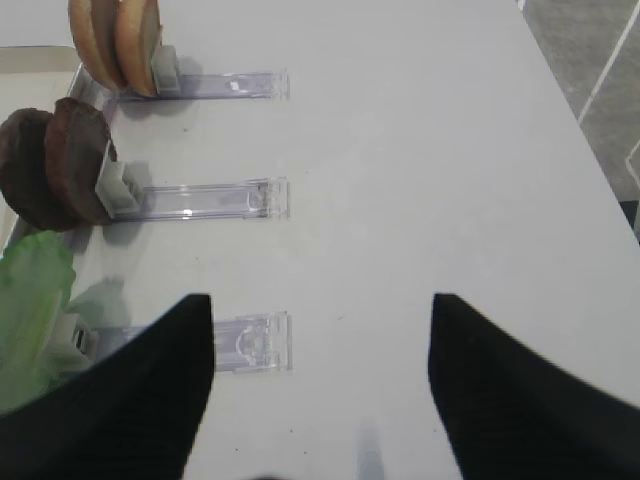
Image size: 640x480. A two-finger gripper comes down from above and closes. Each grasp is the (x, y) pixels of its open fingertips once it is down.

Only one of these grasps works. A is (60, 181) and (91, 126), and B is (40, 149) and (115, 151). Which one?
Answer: B

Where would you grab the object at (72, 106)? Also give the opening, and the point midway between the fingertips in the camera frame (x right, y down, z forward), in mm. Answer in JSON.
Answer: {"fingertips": [[38, 147], [120, 142]], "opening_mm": 56, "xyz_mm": [-174, -57, 352]}

